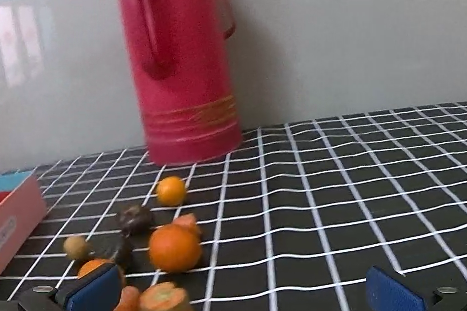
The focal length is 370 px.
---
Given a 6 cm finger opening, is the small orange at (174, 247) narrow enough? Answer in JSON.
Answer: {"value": true}
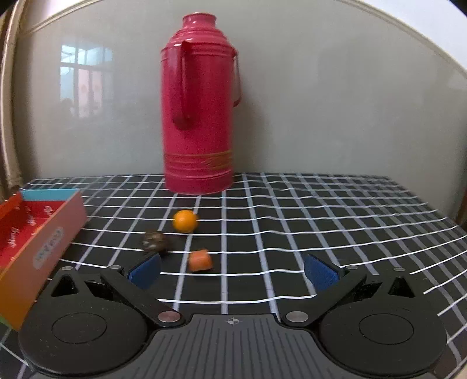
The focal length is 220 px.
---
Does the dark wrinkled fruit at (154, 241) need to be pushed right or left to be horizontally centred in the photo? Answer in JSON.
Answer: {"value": "right"}
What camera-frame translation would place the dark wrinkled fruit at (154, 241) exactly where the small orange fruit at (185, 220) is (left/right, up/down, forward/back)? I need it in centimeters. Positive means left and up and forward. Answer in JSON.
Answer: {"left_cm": -3.0, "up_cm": 2.3, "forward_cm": 4.1}
